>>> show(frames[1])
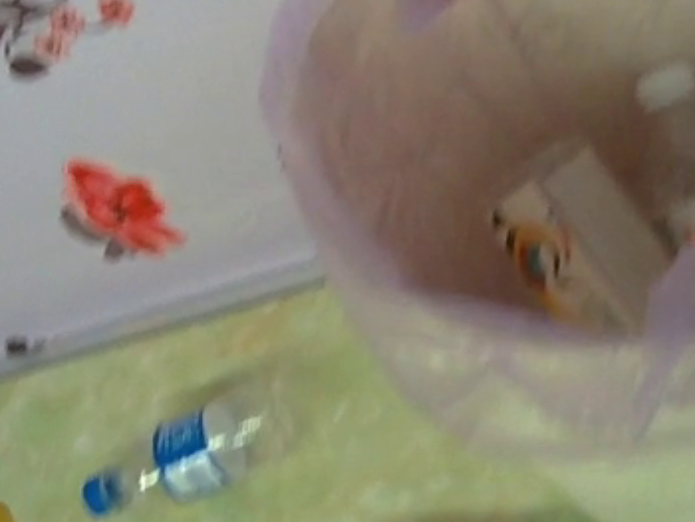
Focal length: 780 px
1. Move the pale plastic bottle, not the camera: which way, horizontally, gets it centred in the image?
Right
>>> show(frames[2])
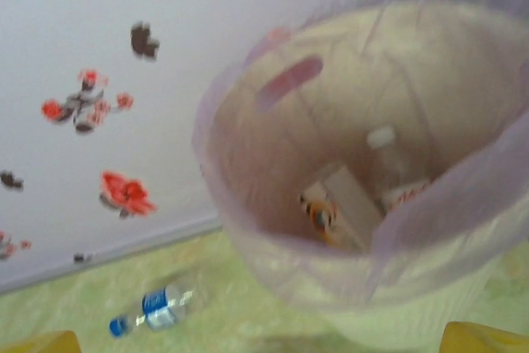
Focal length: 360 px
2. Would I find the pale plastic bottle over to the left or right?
Left
